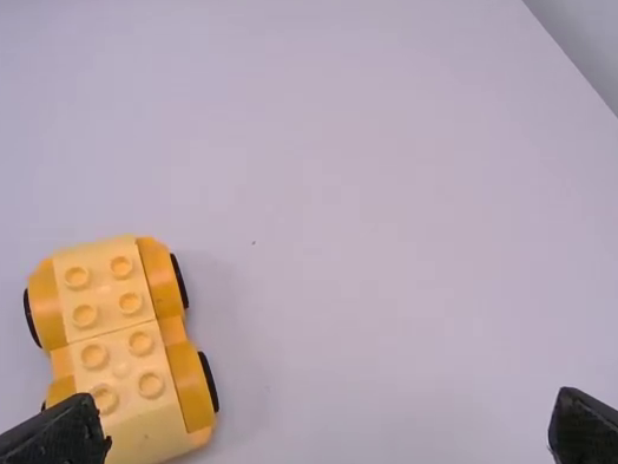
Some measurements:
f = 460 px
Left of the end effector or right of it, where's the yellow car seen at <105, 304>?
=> To grasp the yellow car seen at <105, 304>, the jaws have to slide left.
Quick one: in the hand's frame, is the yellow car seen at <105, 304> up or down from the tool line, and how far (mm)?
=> The TCP, moving up or down in the gripper frame to center on the yellow car seen at <105, 304>, needs to go 22 millimetres down.
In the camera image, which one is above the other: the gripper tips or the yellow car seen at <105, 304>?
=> In the camera image, the yellow car seen at <105, 304> is above the gripper tips.
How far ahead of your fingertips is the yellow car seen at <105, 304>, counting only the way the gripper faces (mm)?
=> Along the tool axis, the yellow car seen at <105, 304> sits beyond the tool tip by 77 millimetres.
